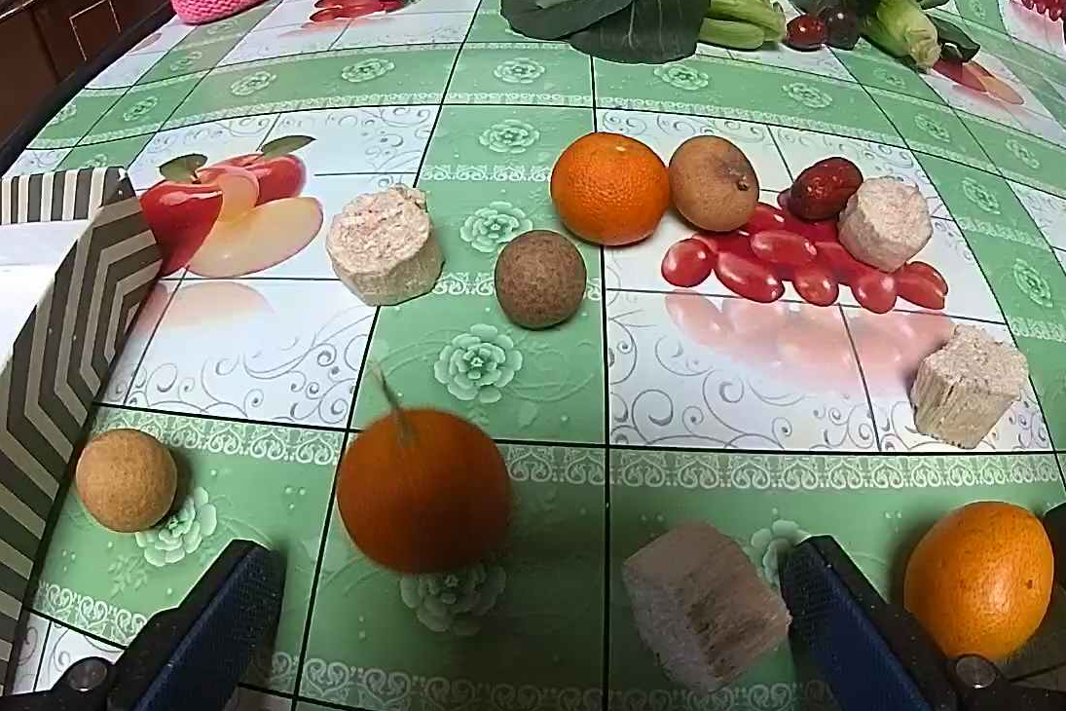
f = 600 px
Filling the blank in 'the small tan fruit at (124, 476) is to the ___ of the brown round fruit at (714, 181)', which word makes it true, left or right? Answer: left
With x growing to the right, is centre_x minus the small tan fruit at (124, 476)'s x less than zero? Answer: no
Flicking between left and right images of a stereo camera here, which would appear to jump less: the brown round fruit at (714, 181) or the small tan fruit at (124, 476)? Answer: the brown round fruit
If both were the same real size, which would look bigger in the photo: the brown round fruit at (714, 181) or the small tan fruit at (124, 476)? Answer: the small tan fruit
